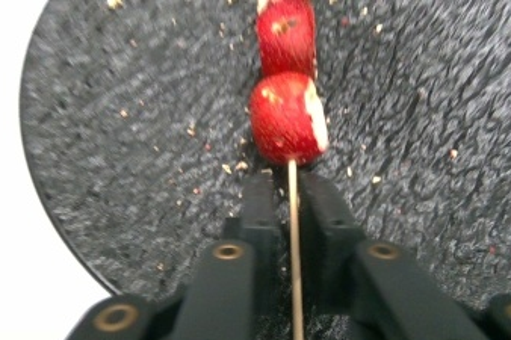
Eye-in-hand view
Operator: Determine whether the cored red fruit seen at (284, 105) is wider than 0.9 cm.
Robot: yes
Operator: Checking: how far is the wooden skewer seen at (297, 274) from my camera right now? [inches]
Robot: 3.3
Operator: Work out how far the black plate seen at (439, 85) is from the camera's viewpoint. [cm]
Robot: 14.1
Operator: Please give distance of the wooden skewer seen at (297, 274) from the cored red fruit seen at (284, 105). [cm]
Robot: 4.5
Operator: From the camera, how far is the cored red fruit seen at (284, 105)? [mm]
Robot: 90
